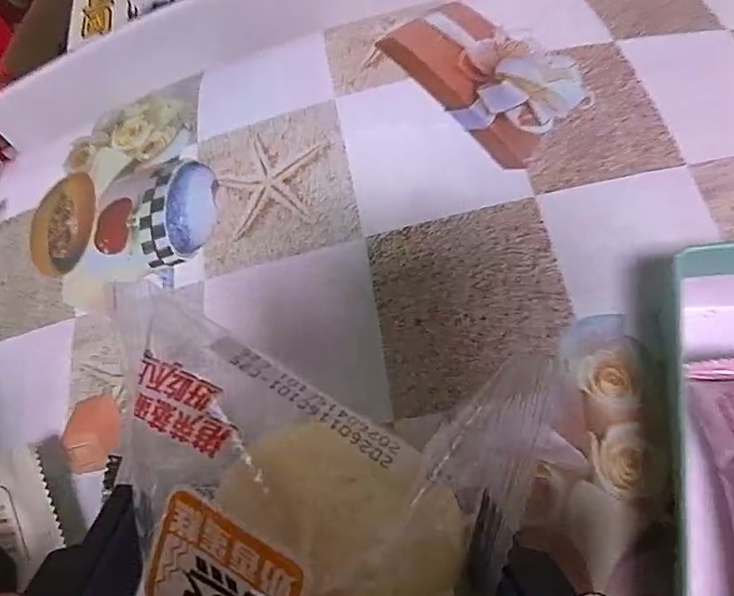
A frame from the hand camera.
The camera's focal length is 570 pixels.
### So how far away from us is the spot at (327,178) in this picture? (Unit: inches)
8.3 inches

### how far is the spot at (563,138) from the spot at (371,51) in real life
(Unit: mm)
93 millimetres

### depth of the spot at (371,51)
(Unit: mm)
236 millimetres

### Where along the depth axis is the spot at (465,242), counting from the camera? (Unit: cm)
18.9 centimetres

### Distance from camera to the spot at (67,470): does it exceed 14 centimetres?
Yep

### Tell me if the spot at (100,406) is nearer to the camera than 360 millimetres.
Yep

